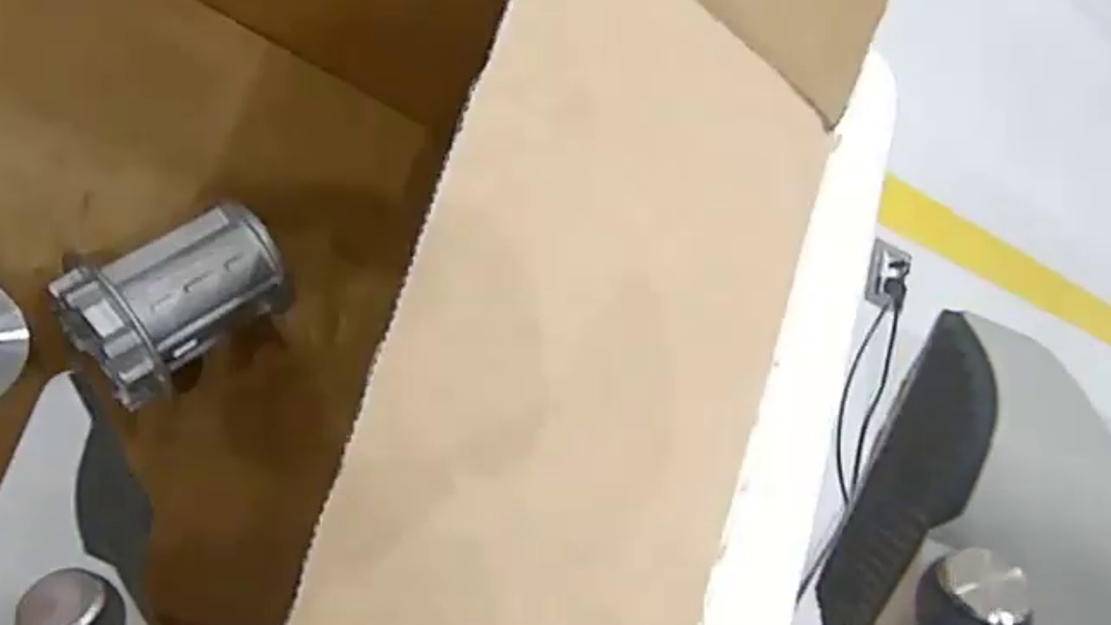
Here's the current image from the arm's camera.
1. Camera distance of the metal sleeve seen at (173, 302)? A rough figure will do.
roughly 0.27 meters
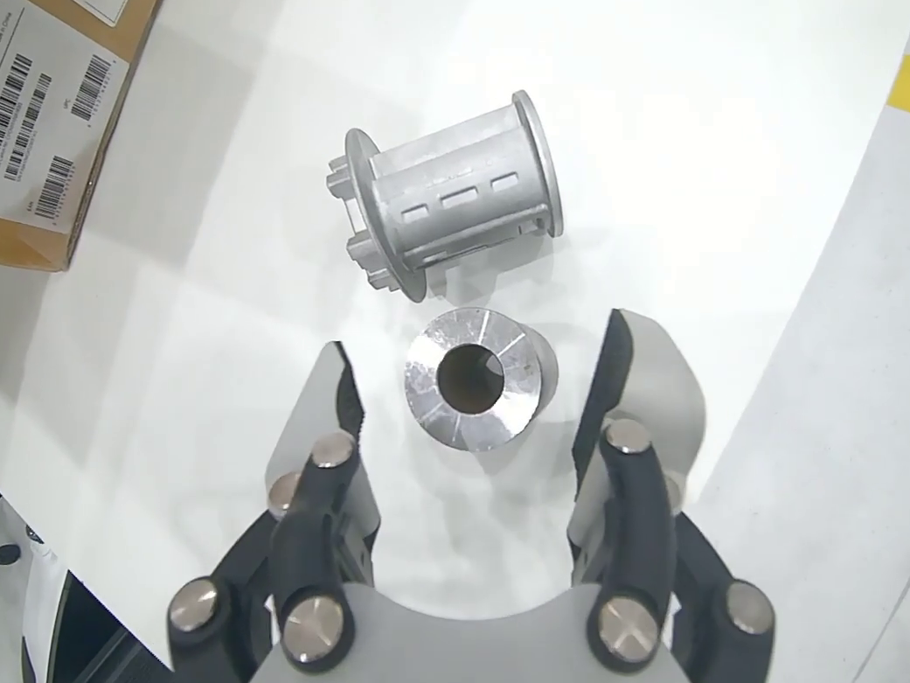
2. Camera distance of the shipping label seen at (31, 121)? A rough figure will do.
roughly 0.19 meters
